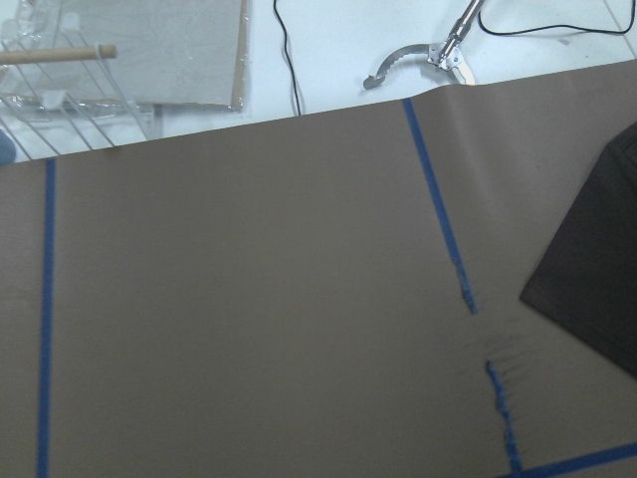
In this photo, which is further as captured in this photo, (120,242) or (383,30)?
(383,30)

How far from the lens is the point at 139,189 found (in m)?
0.496

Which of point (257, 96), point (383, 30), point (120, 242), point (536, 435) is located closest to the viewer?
point (536, 435)

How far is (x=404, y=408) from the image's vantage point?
1.386ft

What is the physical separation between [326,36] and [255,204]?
1.163 feet

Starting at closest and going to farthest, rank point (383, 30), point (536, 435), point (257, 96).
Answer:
point (536, 435) → point (257, 96) → point (383, 30)

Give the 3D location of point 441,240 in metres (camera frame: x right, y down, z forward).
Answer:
(0.127, -0.001, 0.481)

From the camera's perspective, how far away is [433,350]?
441 mm

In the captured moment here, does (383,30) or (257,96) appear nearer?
(257,96)

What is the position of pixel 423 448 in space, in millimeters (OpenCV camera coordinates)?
(93, 184, 411)

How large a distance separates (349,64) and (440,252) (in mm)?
354

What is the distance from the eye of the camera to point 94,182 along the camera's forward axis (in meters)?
0.498

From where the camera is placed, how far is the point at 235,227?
1.583 feet

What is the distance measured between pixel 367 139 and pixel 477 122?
129 mm

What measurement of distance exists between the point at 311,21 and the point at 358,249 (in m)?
0.424

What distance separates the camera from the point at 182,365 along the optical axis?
1.422ft

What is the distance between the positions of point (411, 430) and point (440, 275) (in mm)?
150

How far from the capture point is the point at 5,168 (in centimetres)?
50.2

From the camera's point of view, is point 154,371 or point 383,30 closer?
point 154,371

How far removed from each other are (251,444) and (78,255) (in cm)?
25.5

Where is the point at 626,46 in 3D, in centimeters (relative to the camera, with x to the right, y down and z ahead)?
(47.2, -30.0, 70.5)

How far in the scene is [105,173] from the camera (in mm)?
502

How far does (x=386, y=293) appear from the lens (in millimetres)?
460
